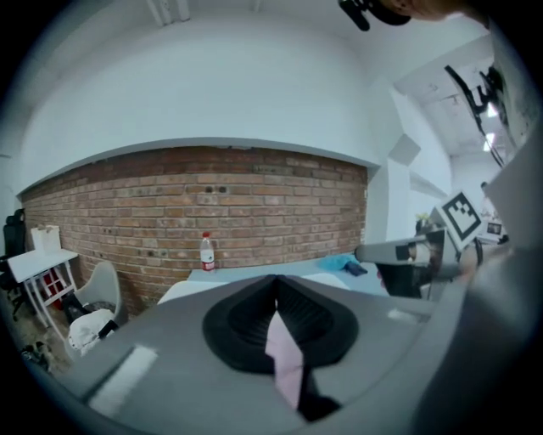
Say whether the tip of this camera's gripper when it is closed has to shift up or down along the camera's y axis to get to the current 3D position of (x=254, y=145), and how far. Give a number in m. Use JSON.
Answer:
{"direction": "up", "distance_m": 0.389}

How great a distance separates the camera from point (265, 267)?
0.72 metres

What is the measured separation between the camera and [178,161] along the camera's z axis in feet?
1.87

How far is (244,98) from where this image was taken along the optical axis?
501 millimetres

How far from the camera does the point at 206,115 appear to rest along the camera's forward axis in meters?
0.47

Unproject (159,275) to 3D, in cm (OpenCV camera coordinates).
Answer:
(-67.9, 38.0, 57.2)

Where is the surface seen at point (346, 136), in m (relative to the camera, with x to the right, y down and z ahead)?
(0.454, -0.466, 0.658)

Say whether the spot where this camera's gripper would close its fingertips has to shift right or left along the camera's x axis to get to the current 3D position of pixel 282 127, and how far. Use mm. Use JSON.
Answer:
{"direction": "right", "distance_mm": 38}

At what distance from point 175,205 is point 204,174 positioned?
0.23 m

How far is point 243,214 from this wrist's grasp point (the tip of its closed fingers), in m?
0.60

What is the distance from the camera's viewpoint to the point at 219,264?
66.4 centimetres

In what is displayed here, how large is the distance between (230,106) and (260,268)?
86.0cm

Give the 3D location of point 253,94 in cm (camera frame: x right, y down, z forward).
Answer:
(-9.8, -59.2, 50.8)

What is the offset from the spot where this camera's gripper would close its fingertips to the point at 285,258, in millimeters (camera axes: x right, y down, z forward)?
(71, 234, 652)

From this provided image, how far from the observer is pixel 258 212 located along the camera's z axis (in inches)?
27.58

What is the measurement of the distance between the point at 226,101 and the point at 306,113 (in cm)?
42.0

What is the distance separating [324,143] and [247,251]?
739 millimetres

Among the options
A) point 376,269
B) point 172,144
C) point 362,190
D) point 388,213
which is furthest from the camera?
point 362,190

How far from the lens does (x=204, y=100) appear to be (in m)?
0.46

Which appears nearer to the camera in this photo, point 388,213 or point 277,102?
point 277,102

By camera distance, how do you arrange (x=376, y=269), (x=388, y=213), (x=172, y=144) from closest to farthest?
(x=172, y=144)
(x=376, y=269)
(x=388, y=213)

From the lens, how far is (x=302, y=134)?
0.59 meters

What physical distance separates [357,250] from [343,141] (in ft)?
2.44

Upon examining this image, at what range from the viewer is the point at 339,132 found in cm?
64.3

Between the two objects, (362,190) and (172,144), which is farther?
(362,190)

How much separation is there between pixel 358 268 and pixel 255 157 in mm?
833
